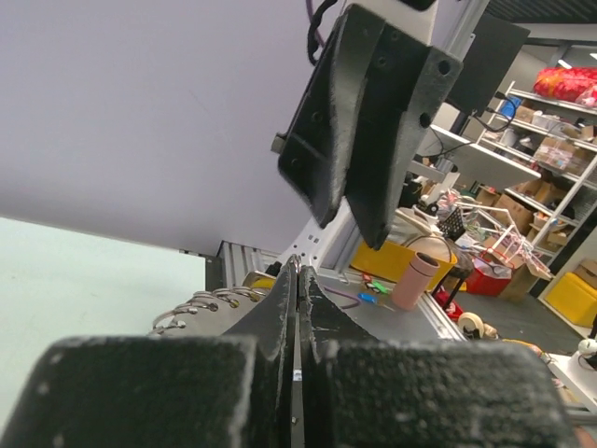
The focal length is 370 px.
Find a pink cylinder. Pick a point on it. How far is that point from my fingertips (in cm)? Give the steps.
Where the fingertips would meet: at (297, 270), depth ~ 14.9 cm
Pink cylinder: at (422, 270), depth ~ 85.9 cm
Ahead = object depth - fingertip depth = 85.9 - 14.9 = 71.0 cm
Right of the fingertips ~ 28.6 cm
Down from the fingertips ~ 8.5 cm
Total distance = sqrt(ahead**2 + right**2 + down**2) = sqrt(71.0**2 + 28.6**2 + 8.5**2) = 77.0 cm
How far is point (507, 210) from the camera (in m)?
4.38
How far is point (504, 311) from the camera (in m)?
3.48
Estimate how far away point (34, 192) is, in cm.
69.1
